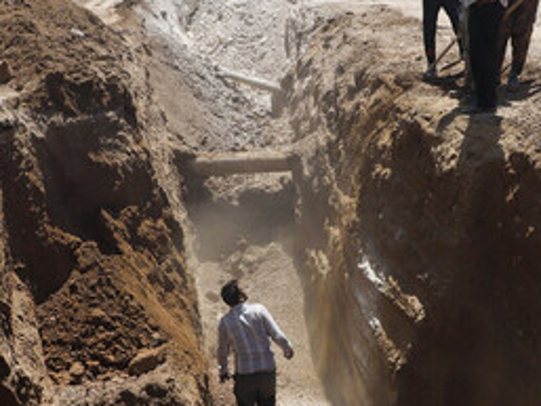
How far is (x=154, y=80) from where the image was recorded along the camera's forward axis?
1504 centimetres

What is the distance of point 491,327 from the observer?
725 centimetres

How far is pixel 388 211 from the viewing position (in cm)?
888

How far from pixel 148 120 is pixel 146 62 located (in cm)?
319

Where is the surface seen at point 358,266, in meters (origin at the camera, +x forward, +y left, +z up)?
(9.38, -0.96, -0.69)

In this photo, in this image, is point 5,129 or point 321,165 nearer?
point 5,129

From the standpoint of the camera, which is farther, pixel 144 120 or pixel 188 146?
pixel 188 146

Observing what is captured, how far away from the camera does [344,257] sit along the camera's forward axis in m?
10.1

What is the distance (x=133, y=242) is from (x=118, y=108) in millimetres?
1866

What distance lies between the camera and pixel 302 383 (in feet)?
34.0

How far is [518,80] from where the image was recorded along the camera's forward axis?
9.03m

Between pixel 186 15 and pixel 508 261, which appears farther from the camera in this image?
pixel 186 15

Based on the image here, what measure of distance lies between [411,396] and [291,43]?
35.9ft

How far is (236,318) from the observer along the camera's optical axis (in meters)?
7.72

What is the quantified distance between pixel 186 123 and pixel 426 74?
19.1 feet

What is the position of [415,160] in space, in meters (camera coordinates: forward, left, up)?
(8.51, -1.43, 0.41)

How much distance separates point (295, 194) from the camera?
13.6m

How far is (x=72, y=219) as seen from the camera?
882 centimetres

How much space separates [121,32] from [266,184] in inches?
142

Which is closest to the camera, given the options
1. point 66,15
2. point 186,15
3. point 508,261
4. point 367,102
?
point 508,261

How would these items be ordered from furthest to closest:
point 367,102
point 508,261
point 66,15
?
point 66,15 > point 367,102 > point 508,261

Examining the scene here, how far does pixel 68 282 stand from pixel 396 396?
3.22 meters

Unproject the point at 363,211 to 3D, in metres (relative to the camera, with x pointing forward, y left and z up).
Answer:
(9.67, -1.03, -0.10)
